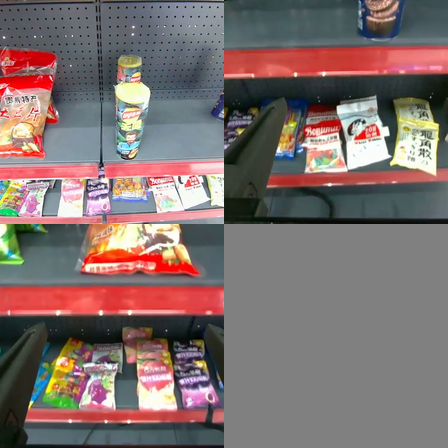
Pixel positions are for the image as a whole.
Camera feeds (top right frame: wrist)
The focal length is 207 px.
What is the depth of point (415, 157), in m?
0.61
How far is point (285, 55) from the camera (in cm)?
30.1
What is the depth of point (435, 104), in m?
0.77
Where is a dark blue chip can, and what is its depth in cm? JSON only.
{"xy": [380, 15], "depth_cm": 28.0}
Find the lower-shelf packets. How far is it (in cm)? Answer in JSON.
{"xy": [361, 134], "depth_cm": 64.4}
